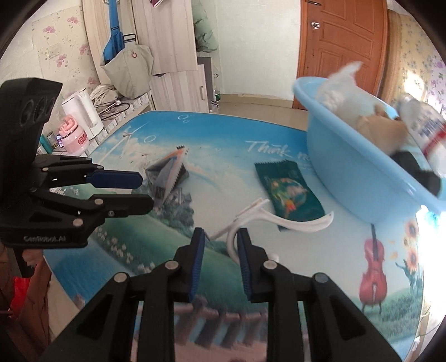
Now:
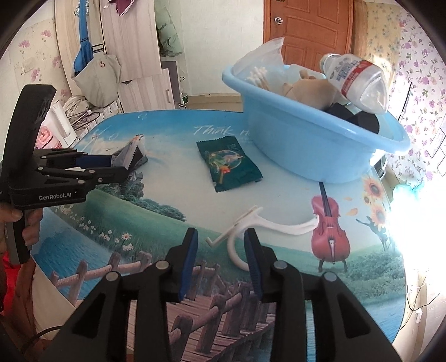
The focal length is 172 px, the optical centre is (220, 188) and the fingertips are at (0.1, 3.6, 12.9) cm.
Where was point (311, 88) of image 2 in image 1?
[388, 131]
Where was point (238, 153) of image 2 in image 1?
[301, 185]
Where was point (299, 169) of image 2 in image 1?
[354, 206]
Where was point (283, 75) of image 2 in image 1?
[357, 105]
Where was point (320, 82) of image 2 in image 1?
[396, 125]
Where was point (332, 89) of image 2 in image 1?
[406, 135]
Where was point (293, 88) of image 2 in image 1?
[369, 124]
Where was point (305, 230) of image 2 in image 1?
[355, 275]
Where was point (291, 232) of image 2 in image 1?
[344, 277]
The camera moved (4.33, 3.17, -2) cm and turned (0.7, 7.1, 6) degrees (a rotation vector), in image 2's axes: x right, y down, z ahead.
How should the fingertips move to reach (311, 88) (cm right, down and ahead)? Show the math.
Match in image 1: (388, 131)
Lens distortion: too large to triangulate
Depth by eye ≈ 12.9 cm
Right of the camera ≈ 8.8 cm
Down from the camera ≈ -9.7 cm
Offset = (right, down, depth) - fingertips = (8.8, -9.7, 12.9) - (0.1, 3.6, 12.9) = (8.7, -13.3, 0.0) cm
Between the fingers? no
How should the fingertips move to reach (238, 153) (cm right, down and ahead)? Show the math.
Match in image 1: (301, 185)
Lens distortion: too large to triangulate
Depth by eye ≈ 19.6 cm
Right of the camera = (x - centre x) * depth / focal length = (238 - 220) * 19.6 / 172 = 2.1 cm
Down from the camera = (y - centre y) * depth / focal length = (153 - 188) * 19.6 / 172 = -4.0 cm
Offset = (right, down, depth) - fingertips = (2.1, -4.0, 19.6) - (0.1, 3.6, 12.9) = (2.0, -7.6, 6.7) cm
Between the fingers? no
